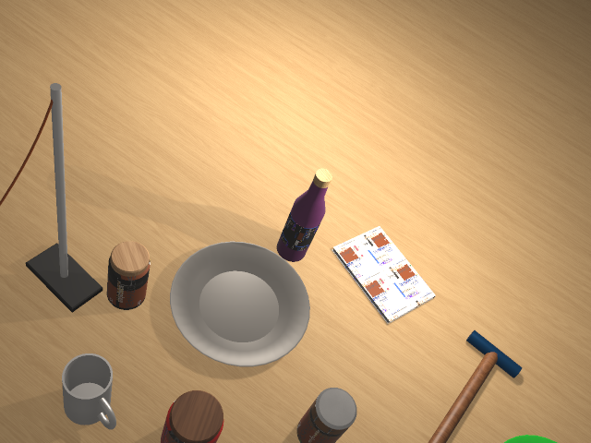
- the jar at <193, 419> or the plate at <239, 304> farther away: The plate.
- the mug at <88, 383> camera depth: 104 cm.
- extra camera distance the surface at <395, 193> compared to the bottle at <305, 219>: 29 cm.
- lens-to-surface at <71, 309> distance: 110 cm.
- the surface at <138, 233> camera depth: 123 cm.
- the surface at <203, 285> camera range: 119 cm.
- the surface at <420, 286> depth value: 131 cm.
